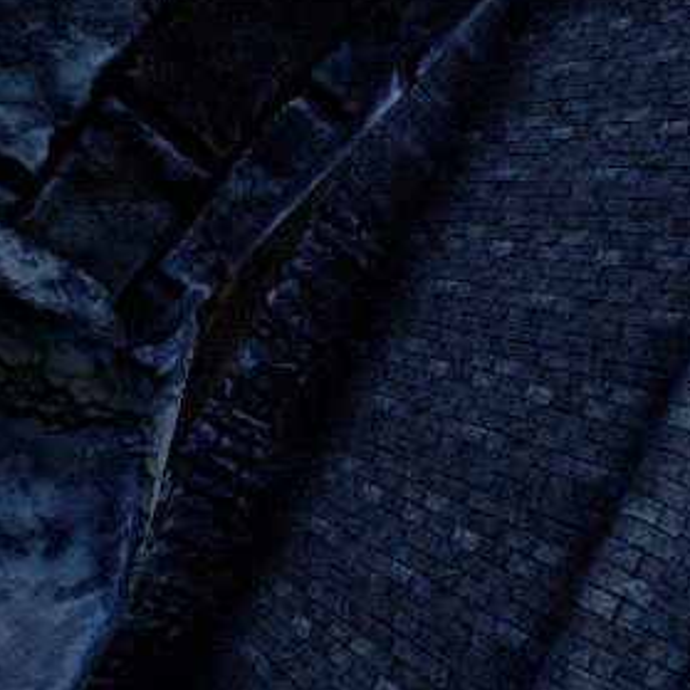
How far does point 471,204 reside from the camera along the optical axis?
9.50m

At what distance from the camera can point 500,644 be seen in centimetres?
606

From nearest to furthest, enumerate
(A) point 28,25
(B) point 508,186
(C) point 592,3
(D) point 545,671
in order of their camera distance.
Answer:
(A) point 28,25 → (D) point 545,671 → (B) point 508,186 → (C) point 592,3

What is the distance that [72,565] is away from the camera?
1.26 metres

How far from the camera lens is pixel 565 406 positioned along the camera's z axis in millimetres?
6852

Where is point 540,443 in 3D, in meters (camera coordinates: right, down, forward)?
(1.76, 0.88, 6.84)

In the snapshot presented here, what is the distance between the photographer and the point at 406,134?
10023mm

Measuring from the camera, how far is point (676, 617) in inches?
216

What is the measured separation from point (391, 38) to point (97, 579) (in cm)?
92

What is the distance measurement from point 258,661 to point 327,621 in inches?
39.3

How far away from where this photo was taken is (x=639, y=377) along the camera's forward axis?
641 centimetres

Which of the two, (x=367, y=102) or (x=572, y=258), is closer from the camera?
(x=367, y=102)

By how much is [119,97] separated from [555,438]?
609 centimetres

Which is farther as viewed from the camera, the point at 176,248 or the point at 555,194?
the point at 555,194

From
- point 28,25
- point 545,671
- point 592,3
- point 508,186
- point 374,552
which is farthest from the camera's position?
point 592,3

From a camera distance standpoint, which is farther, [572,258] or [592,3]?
[592,3]

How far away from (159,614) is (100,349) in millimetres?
7955

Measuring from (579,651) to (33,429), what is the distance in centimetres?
486

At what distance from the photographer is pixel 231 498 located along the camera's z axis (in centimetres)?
889

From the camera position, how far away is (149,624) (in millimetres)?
8423

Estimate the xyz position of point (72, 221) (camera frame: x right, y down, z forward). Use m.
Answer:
(-0.34, -0.15, 1.19)

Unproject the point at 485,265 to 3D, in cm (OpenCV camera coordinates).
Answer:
(158, -85, 870)

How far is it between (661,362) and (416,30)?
5749mm
